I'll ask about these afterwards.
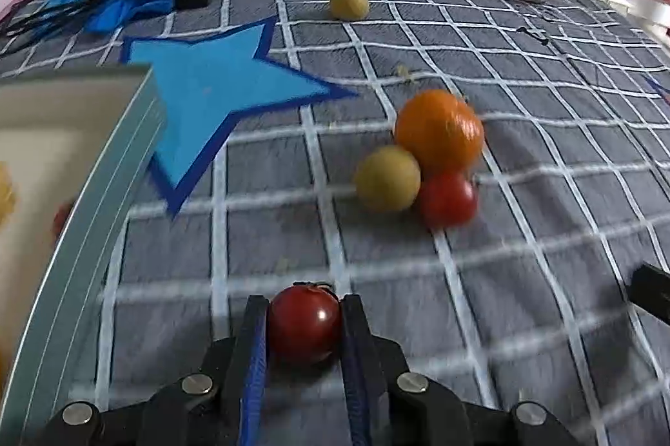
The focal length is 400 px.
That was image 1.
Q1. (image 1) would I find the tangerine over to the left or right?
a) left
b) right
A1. b)

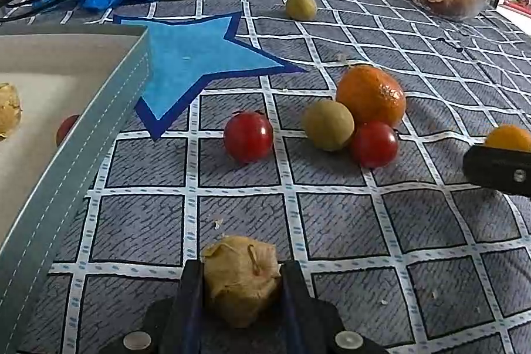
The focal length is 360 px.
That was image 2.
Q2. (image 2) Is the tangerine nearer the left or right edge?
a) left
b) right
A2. b)

